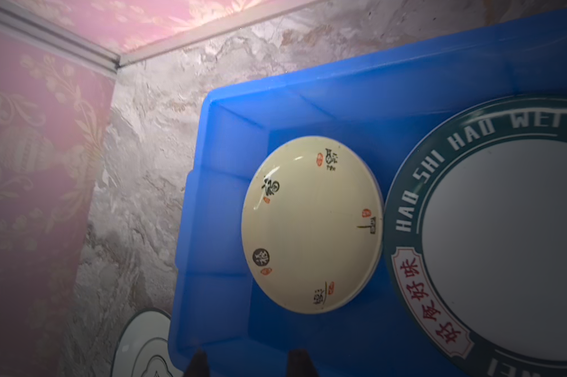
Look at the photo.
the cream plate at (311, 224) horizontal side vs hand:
right
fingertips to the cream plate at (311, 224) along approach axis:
23.4 cm
